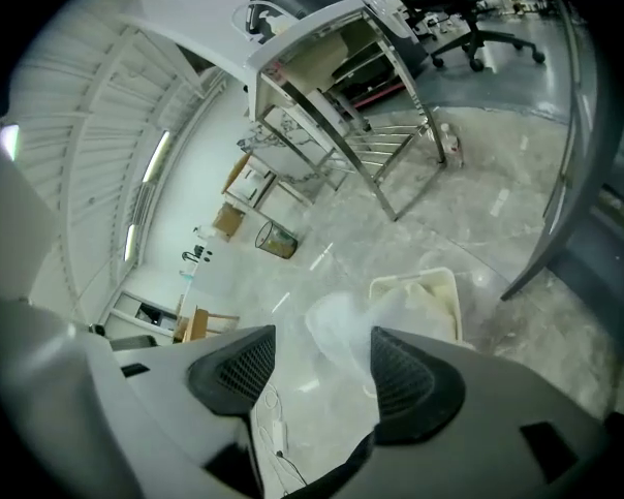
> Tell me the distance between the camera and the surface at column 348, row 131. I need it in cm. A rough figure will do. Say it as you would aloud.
Ninety-eight centimetres
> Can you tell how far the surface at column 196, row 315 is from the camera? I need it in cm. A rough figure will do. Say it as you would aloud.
One hundred fifteen centimetres
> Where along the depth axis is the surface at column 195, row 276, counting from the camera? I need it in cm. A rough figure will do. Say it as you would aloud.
One hundred ninety-one centimetres
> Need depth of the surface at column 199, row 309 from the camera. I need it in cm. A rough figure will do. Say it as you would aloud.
One hundred twenty-three centimetres
